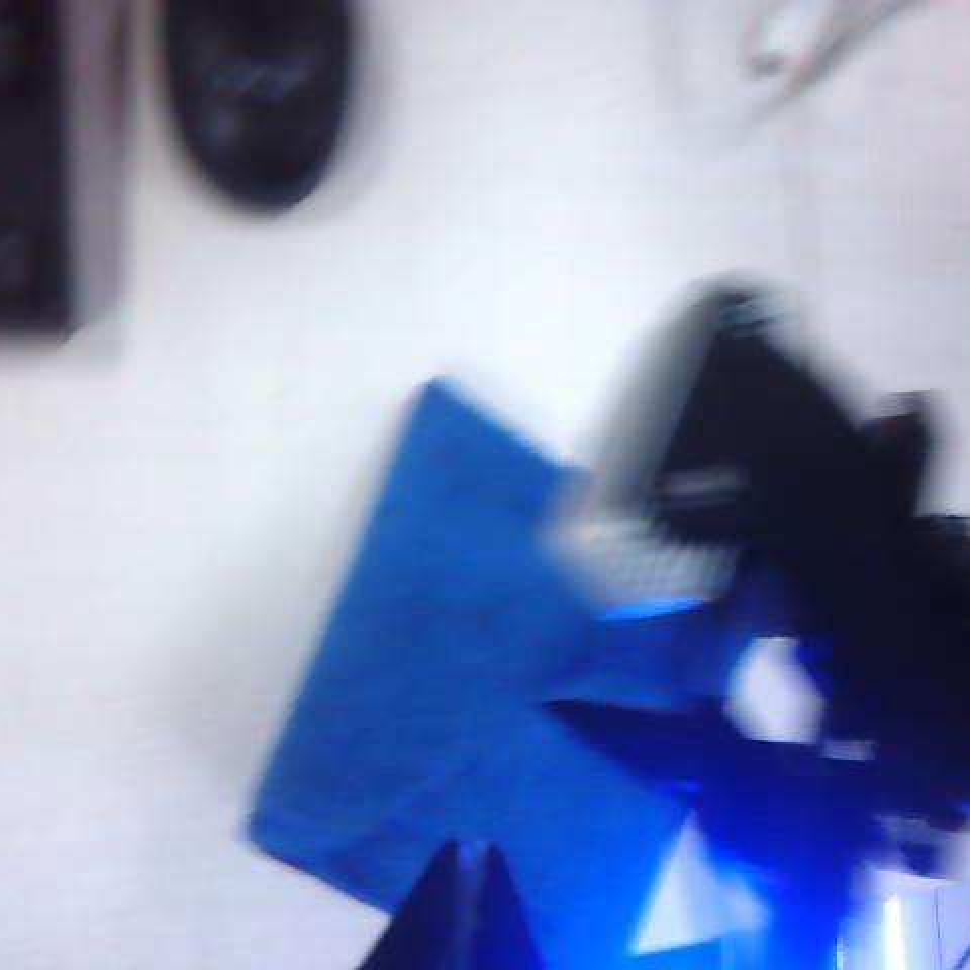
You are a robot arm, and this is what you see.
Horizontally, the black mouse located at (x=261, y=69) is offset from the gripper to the left.
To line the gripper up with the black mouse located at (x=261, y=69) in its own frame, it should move 84mm to the left and 54mm up.
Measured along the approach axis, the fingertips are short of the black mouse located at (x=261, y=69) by 245mm.
